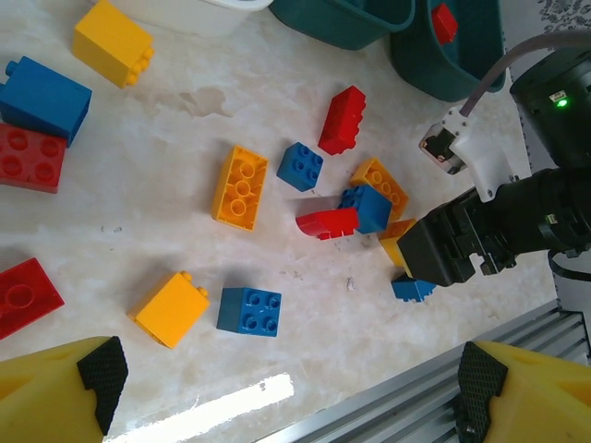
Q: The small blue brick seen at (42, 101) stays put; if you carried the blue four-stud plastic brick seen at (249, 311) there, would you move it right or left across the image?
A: left
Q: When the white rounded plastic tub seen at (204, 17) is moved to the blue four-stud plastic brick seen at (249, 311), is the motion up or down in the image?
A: down
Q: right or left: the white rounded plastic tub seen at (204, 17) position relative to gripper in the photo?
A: left
